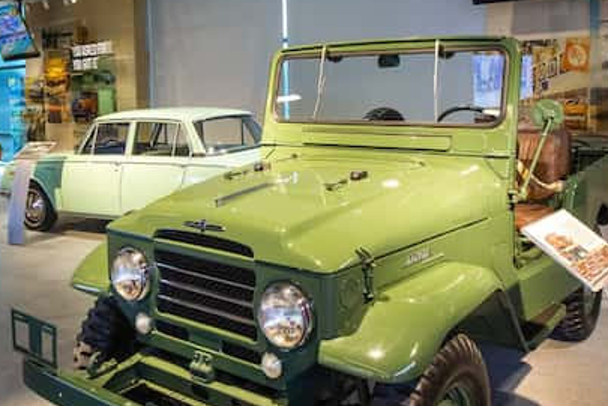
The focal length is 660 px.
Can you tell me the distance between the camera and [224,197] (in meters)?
2.76

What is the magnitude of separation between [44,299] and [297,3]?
17.5 feet

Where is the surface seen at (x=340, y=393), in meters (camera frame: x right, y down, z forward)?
(0.13, 0.72, 2.55)

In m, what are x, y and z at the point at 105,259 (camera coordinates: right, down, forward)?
(-0.94, 0.27, 3.10)

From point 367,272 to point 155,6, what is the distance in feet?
30.6

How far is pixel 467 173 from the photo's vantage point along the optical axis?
3076 millimetres

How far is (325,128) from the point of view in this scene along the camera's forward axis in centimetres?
368

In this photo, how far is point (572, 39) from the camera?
6539mm

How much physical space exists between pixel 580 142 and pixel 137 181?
421 cm

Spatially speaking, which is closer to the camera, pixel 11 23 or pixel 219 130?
pixel 219 130

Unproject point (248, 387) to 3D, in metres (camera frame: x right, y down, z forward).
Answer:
(-0.22, 0.70, 2.54)

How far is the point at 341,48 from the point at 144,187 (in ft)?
12.2

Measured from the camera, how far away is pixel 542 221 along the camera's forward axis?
2.39 m

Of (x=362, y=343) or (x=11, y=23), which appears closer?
(x=362, y=343)

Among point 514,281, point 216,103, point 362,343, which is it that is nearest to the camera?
point 362,343

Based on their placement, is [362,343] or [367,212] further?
[367,212]

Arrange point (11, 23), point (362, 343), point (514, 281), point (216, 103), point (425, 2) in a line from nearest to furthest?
point (362, 343) → point (514, 281) → point (425, 2) → point (216, 103) → point (11, 23)

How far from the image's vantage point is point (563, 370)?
3985mm

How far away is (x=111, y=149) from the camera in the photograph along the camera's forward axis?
722cm

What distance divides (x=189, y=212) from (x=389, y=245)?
79cm

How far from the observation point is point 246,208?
8.52 ft

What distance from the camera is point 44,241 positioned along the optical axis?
7.33m

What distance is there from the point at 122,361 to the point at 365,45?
2046 mm
